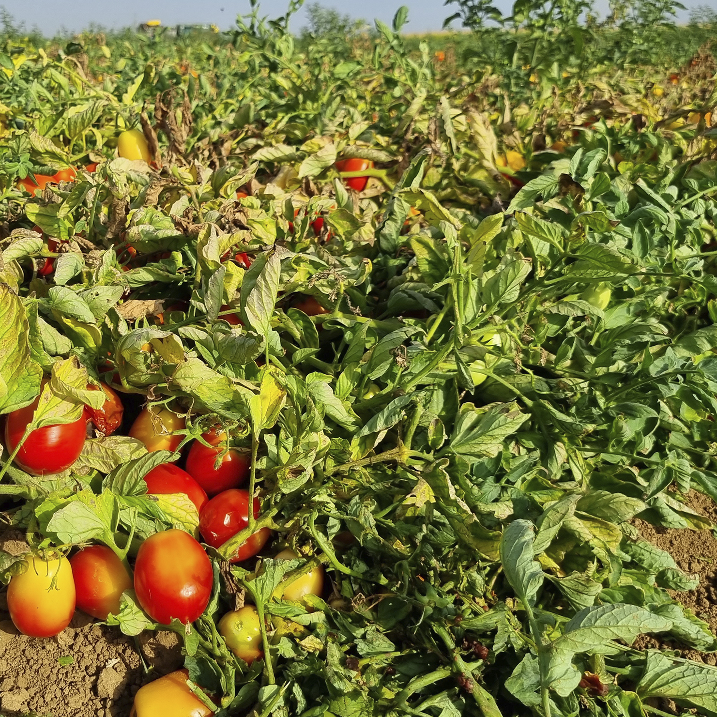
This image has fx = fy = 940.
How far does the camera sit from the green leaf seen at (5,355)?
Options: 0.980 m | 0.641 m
0.641 m

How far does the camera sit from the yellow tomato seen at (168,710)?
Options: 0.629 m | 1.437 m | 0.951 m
0.629 m

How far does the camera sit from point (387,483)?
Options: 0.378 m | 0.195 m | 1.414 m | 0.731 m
0.731 m

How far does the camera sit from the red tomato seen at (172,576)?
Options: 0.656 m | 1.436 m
0.656 m

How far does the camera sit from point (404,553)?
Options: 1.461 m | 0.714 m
0.714 m

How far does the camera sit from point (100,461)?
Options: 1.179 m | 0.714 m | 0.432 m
0.714 m

